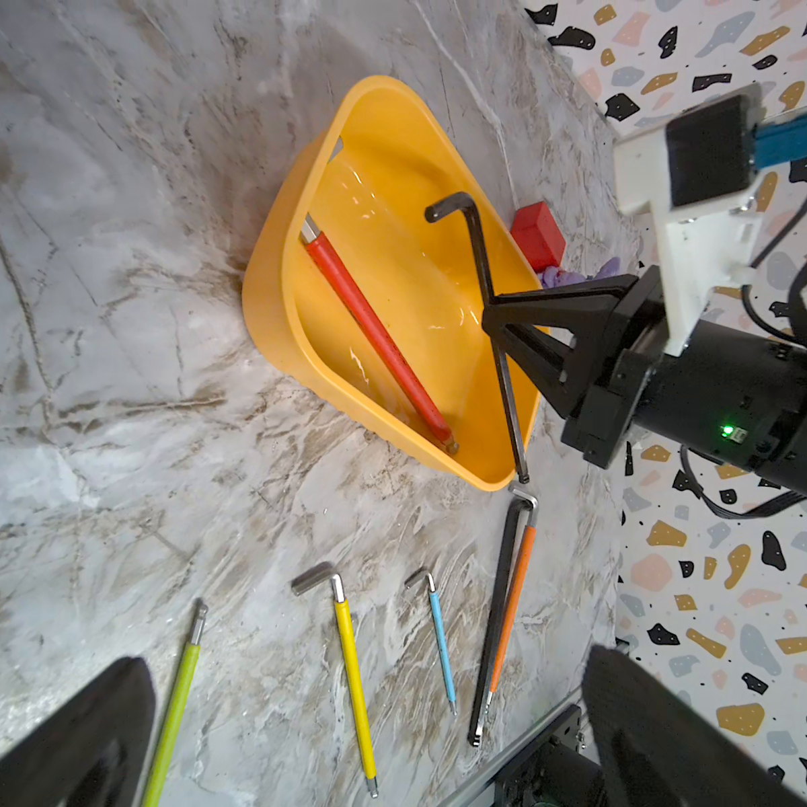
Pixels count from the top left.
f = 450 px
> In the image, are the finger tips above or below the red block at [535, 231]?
below
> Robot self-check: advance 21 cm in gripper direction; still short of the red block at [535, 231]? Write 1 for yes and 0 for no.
1
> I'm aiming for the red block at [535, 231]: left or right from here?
right
